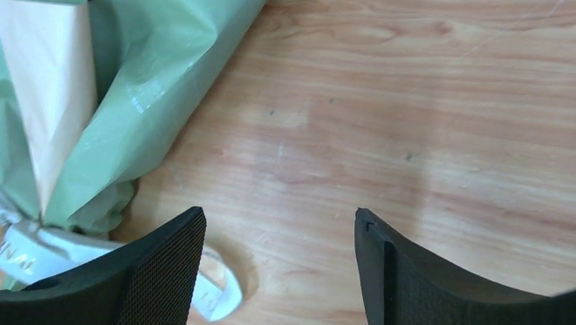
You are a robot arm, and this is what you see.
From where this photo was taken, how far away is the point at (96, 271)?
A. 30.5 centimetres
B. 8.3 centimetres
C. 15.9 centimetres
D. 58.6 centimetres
B.
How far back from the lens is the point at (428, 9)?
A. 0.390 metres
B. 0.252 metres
B.
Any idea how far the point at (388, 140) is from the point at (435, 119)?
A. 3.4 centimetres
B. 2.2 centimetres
A.
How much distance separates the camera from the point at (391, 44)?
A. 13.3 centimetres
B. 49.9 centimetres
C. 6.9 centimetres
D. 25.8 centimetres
D.
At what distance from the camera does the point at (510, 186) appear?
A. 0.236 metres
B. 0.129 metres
A.
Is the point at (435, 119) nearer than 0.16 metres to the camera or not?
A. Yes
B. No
B.
